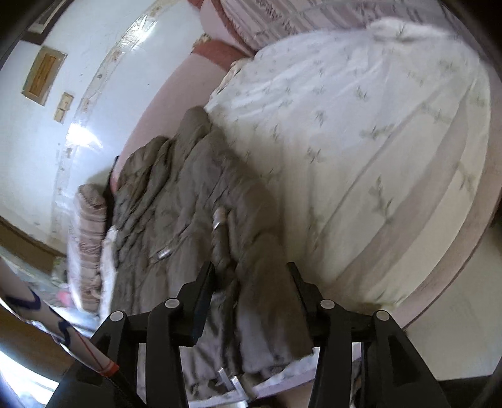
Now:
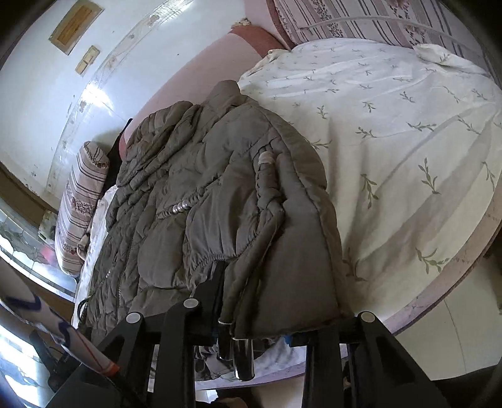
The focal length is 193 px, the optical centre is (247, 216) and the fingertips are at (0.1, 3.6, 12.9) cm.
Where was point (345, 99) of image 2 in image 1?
[298, 113]
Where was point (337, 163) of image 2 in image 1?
[286, 198]
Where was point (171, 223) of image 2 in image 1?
[158, 270]
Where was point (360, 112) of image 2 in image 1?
[310, 128]
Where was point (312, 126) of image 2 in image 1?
[265, 154]
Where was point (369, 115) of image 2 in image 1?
[319, 130]
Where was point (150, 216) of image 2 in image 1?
[144, 260]
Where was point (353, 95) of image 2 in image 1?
[305, 105]
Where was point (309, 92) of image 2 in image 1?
[266, 108]
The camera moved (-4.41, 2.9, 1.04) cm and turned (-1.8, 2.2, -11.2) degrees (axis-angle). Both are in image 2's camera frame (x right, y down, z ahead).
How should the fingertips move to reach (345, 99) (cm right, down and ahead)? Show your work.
Match in image 1: (298, 113)
Lens distortion: too large to triangulate
Depth ≈ 17.3 cm
Right of the camera ≈ 11.4 cm
Down from the camera ≈ -13.5 cm
Offset = (right, down, depth) - fingertips = (11.4, -13.5, 17.3) - (0.1, 3.6, 12.9) = (11.3, -17.1, 4.4) cm
Would the fingertips close on that exact spot? no
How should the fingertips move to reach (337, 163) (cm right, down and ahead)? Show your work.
Match in image 1: (286, 198)
Lens distortion: too large to triangulate
Depth ≈ 13.8 cm
Right of the camera ≈ 7.2 cm
Down from the camera ≈ -4.2 cm
Offset = (right, down, depth) - fingertips = (7.2, -4.2, 13.8) - (0.1, 3.6, 12.9) = (7.1, -7.8, 0.9) cm
Would the fingertips close on that exact spot? no
